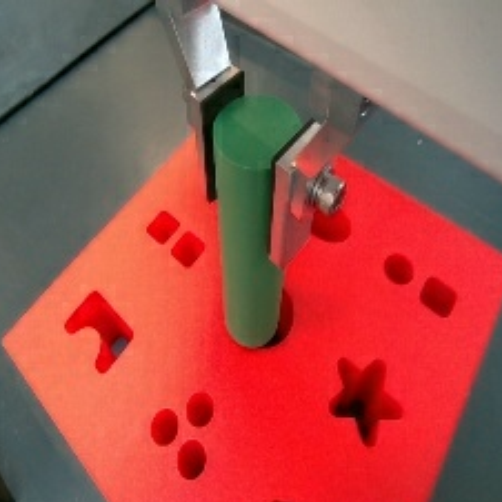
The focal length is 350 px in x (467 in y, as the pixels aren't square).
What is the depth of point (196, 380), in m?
0.194
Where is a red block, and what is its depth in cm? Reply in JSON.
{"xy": [345, 427], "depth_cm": 17.8}
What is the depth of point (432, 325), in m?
0.199
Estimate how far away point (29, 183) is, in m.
0.347
